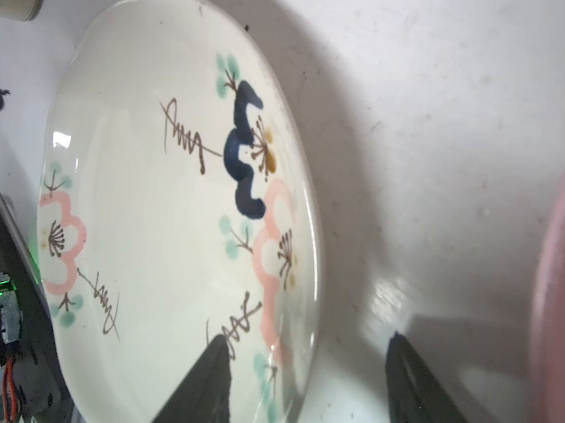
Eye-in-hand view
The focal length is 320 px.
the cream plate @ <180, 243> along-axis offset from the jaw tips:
51 millimetres
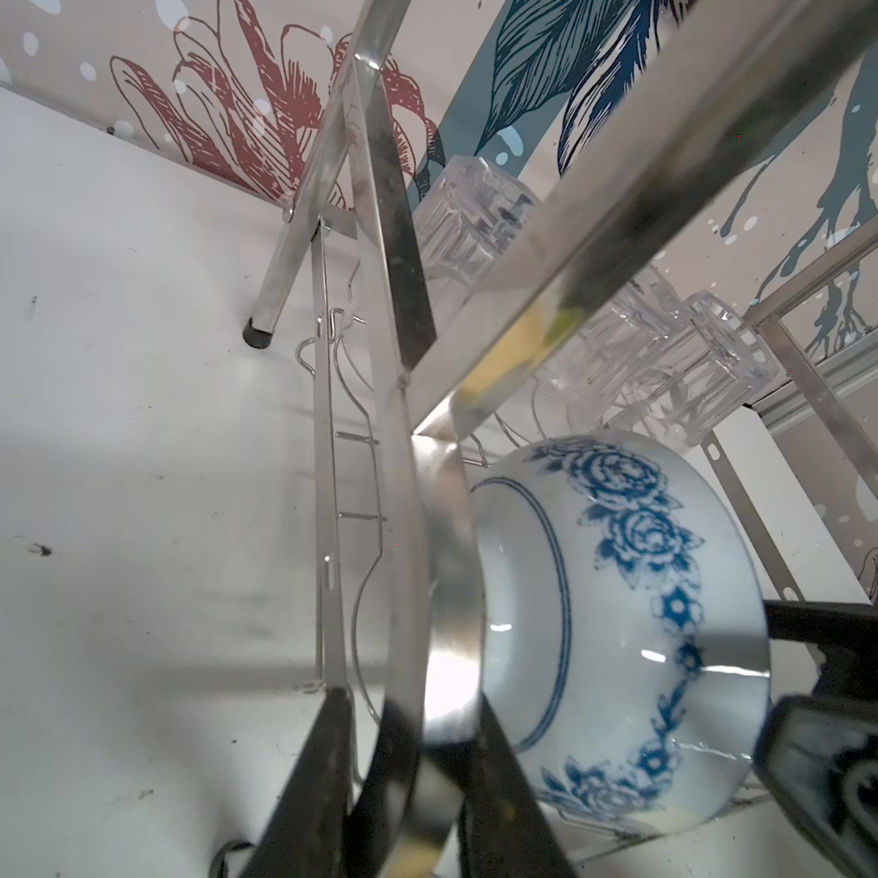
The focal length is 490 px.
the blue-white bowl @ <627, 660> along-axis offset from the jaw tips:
21 millimetres
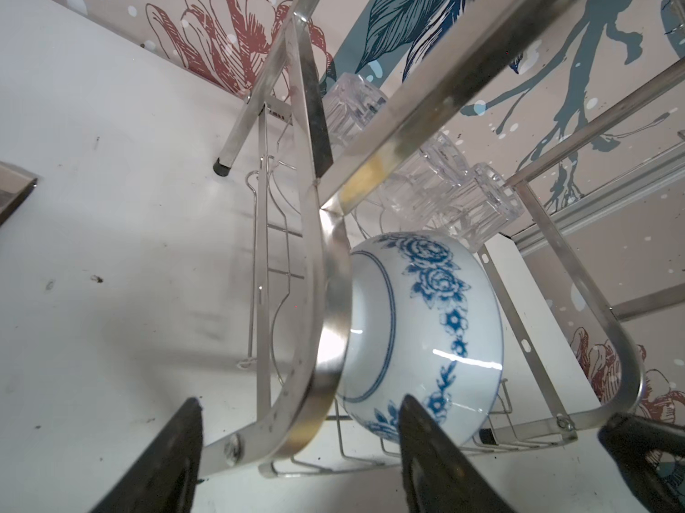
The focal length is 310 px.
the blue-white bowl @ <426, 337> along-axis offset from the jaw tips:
42 millimetres
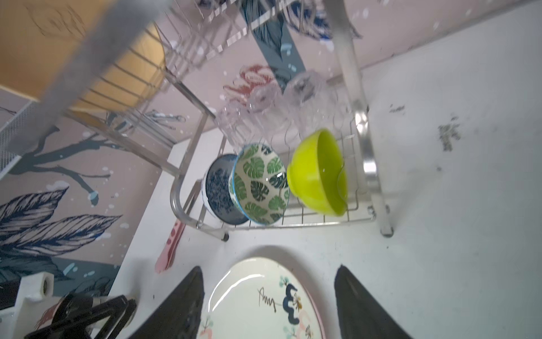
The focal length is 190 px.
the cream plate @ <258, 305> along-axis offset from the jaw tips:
119 millimetres
